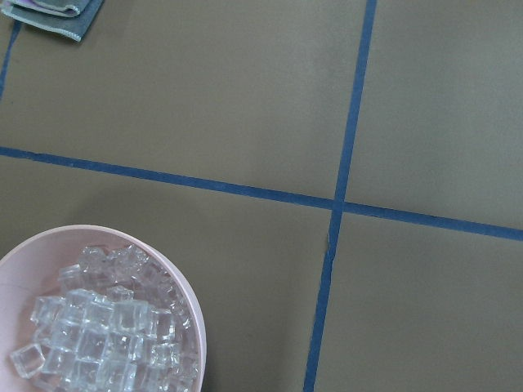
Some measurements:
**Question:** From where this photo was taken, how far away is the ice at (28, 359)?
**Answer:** 33.7 centimetres

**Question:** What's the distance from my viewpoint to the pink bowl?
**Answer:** 33.1 centimetres

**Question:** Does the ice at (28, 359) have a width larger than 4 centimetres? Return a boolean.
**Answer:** False

